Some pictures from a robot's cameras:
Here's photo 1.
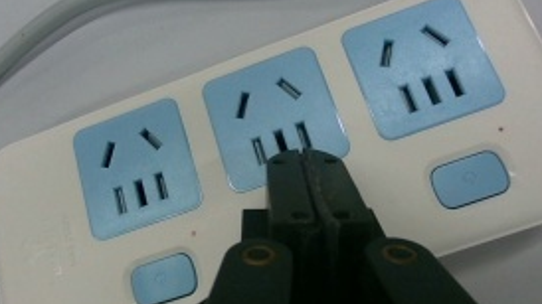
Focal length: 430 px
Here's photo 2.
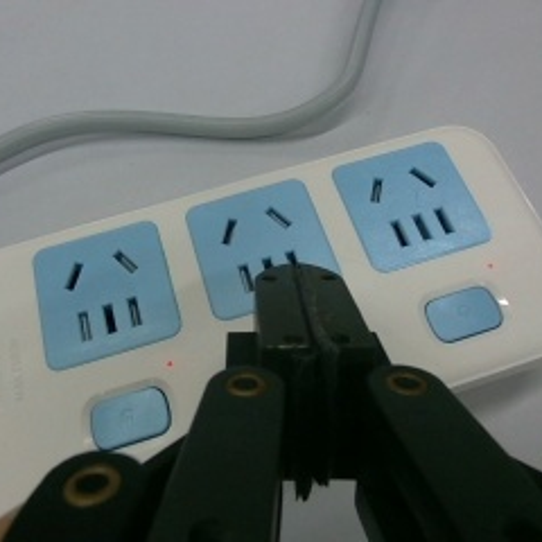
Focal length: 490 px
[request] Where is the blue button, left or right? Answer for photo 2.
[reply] left
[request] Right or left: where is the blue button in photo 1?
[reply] right
